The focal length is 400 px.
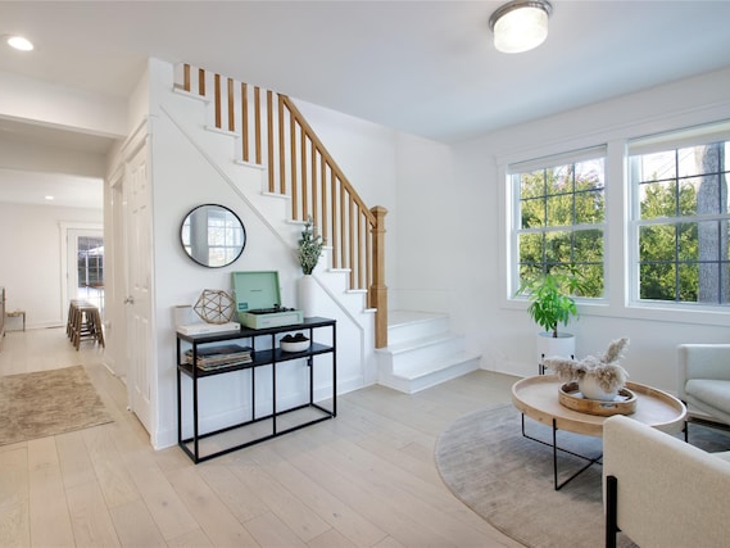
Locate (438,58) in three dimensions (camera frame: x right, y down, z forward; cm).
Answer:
(50, -146, 271)

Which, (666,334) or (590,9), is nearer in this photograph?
(590,9)

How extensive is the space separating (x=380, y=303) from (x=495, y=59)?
2257mm

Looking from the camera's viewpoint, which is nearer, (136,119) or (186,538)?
(186,538)

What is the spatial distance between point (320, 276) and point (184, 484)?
5.94ft

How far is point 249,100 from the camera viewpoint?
420 centimetres

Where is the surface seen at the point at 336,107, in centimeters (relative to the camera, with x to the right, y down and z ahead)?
(-25, -148, 357)

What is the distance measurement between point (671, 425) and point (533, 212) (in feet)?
8.86

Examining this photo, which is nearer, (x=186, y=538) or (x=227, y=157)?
(x=186, y=538)

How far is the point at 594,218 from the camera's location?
3712 mm

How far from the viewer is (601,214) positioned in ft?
12.0

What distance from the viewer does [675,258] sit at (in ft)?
10.8

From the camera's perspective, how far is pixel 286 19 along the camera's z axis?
230 centimetres

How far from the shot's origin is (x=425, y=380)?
150 inches

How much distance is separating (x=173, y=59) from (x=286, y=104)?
935 millimetres

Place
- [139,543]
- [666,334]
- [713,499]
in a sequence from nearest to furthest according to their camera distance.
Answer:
[713,499], [139,543], [666,334]

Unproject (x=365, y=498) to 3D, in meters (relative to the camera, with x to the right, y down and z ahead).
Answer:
(0.00, 1.14, 2.05)

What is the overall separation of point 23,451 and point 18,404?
1158 mm

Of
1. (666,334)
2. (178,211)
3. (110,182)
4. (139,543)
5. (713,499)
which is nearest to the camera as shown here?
(713,499)

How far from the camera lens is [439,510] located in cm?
193

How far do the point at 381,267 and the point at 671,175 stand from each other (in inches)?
102

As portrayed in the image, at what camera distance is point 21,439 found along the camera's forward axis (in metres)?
2.83

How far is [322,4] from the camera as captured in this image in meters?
2.15
